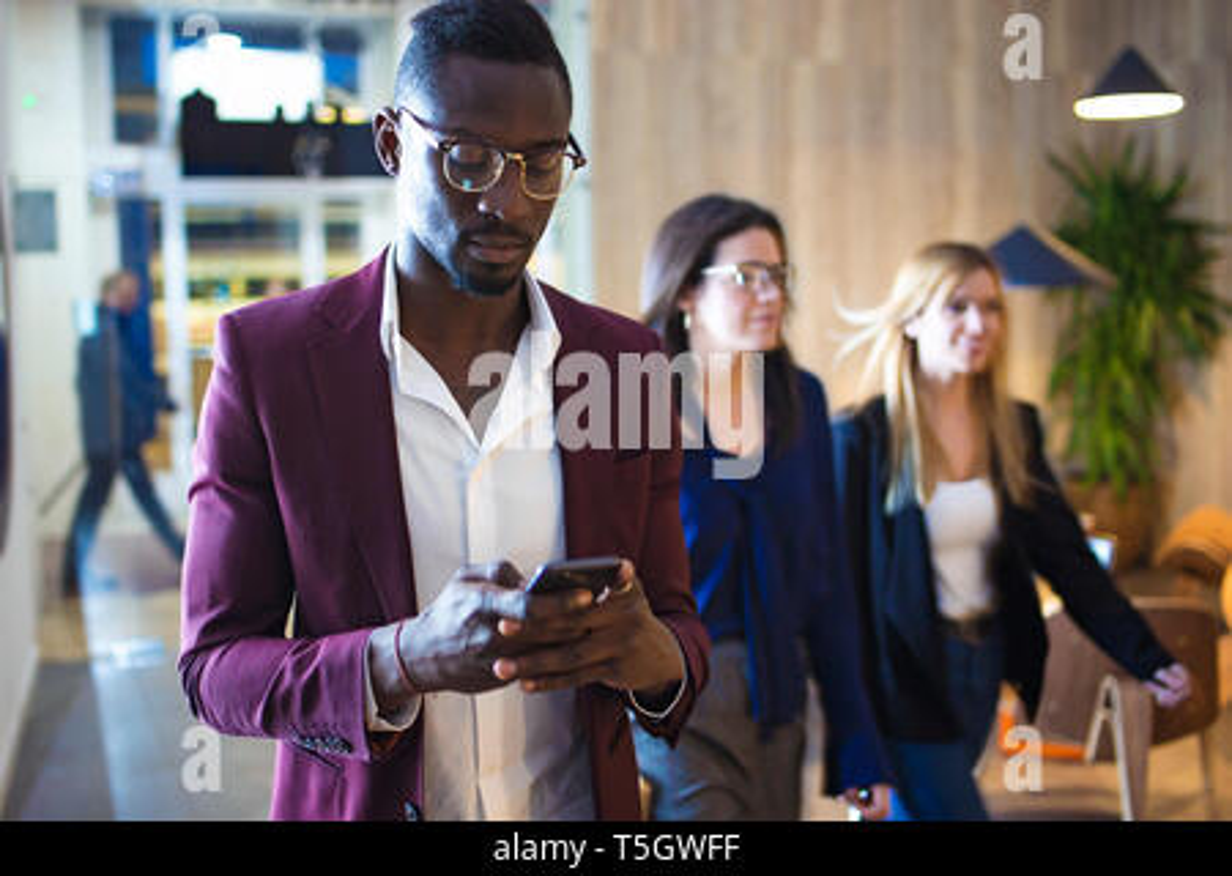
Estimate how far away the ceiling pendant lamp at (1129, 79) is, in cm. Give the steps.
Edges: (1072, 104), (1186, 104)
Real size ≈ 28.9 cm
Size in the image = 1186 − 1072 = 114 px
Focal length ≈ 1280 px
Depth = focal length × real size ÷ size in the image = 1280 × 28.9 ÷ 114 = 324.5 cm
